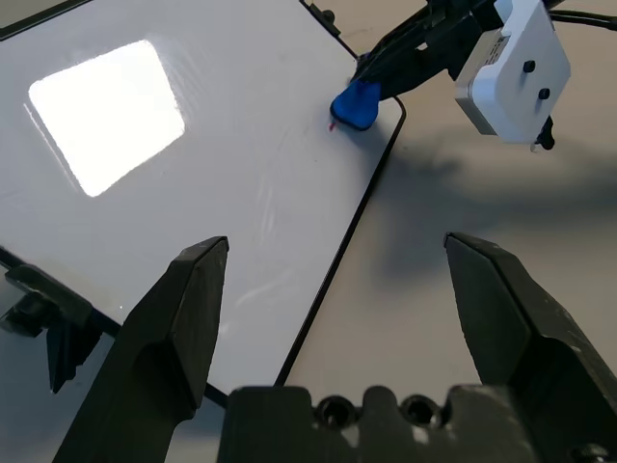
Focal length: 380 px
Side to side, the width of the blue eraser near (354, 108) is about 1.4 inches.
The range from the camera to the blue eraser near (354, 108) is 11.7 inches.
